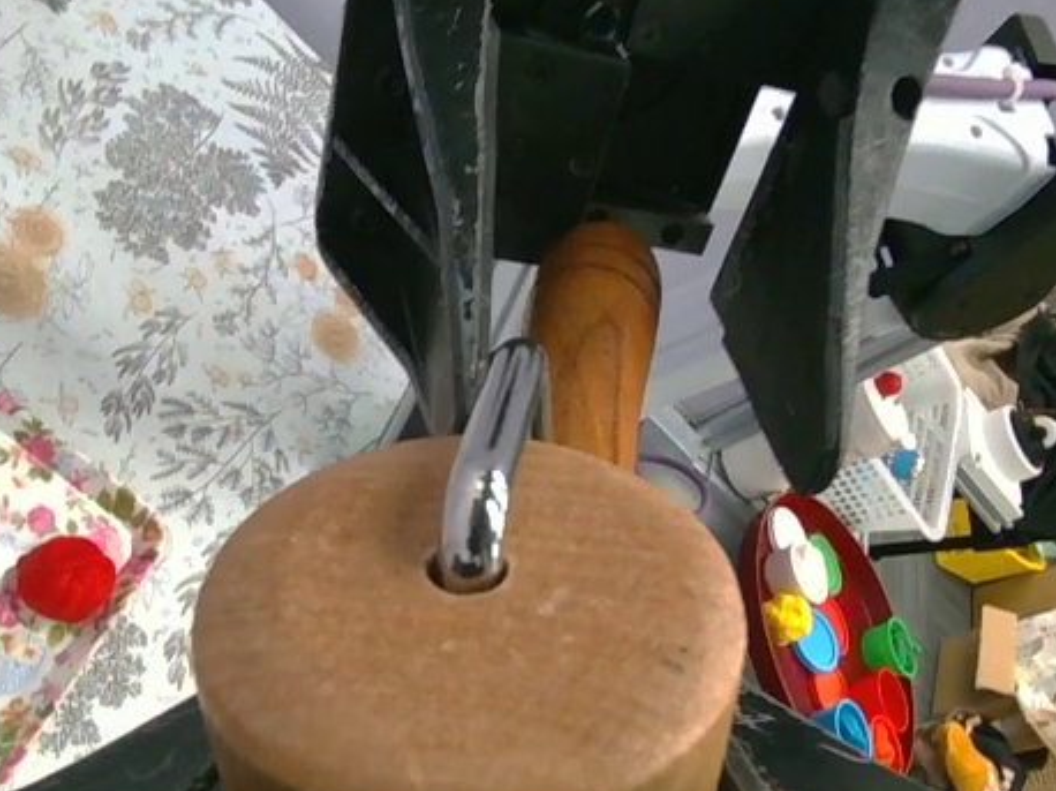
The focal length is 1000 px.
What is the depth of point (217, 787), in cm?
7.9
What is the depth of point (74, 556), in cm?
47.3
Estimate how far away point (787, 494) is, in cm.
101.0
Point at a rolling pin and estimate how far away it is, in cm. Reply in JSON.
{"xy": [471, 628], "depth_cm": 6.6}
